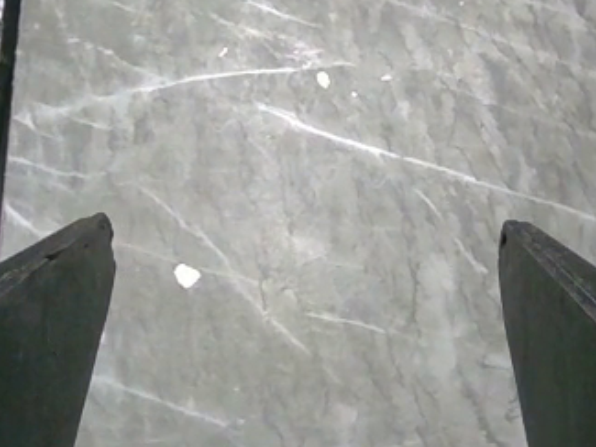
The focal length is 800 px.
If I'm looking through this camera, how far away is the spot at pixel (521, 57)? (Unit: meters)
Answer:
Close to 0.365 m.
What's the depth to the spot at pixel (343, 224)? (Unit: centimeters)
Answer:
It's roughly 33.0 cm from the lens.
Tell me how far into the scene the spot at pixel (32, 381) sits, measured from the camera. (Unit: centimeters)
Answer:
It's about 11.5 cm away.
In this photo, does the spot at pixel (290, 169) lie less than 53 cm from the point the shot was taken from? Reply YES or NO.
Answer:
YES.
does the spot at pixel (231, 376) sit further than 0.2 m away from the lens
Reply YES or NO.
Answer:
YES.
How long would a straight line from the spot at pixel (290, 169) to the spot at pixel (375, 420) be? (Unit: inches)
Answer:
Around 4.2 in.
